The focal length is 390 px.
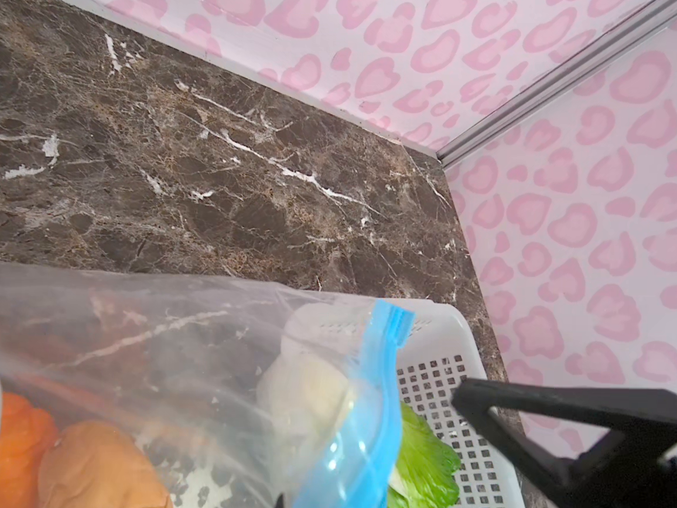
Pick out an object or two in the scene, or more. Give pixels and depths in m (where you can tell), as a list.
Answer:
- blue zipper (356, 456)
- cabbage (417, 487): 0.313 m

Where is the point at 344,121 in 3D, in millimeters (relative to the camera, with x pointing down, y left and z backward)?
(-190, -4, -636)

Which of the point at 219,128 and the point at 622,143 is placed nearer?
the point at 219,128

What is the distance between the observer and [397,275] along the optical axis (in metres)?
0.588

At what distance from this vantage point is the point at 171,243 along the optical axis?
1.152 ft

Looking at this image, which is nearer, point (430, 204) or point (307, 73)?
point (307, 73)

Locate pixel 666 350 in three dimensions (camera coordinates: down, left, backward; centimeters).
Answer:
(14.0, -48.9, -64.3)

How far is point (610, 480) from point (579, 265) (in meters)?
0.639

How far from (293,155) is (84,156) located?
0.255m

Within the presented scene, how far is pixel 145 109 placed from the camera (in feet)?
1.269

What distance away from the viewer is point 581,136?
2.431 ft

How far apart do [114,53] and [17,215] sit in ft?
0.644

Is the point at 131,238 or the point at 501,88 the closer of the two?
the point at 131,238

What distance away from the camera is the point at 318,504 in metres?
0.082

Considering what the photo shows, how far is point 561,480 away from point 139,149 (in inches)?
15.36

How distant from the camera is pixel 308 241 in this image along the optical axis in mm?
481

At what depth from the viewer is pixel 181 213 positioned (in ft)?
1.218

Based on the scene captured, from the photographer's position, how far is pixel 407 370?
0.469m
